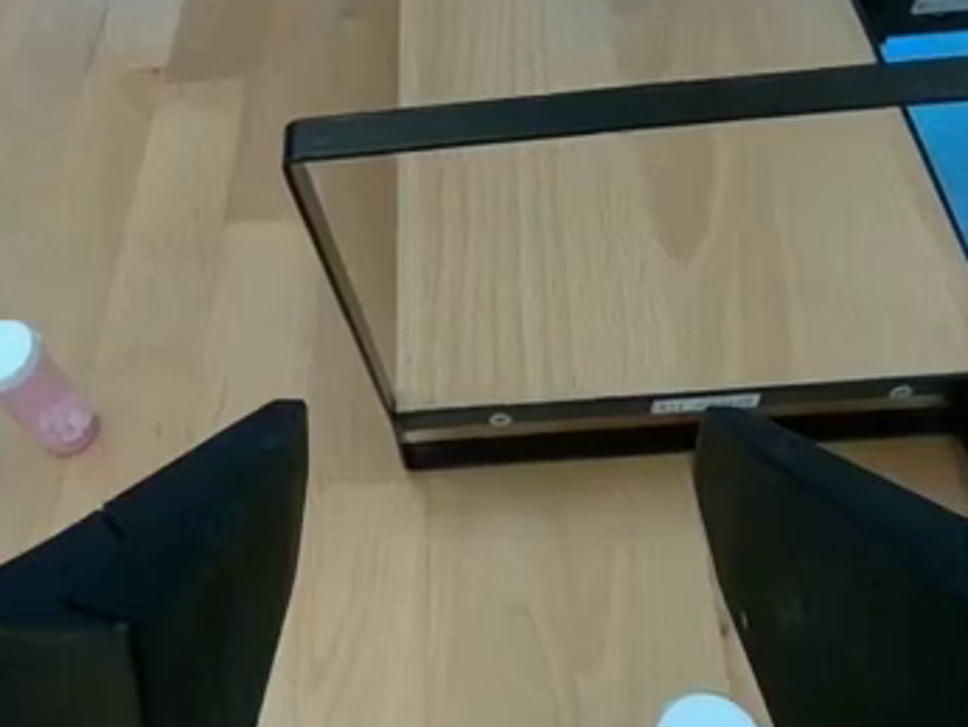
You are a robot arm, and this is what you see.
(1) From which side should air be blown at the pink bottle near (29, 388) to move it toward the photo's middle, right or left?
a: left b: right
Solution: a
(2) Should a hand pushing the pink bottle near (29, 388) toward the gripper rest on its left side, camera's view?
a: yes b: no
Solution: a
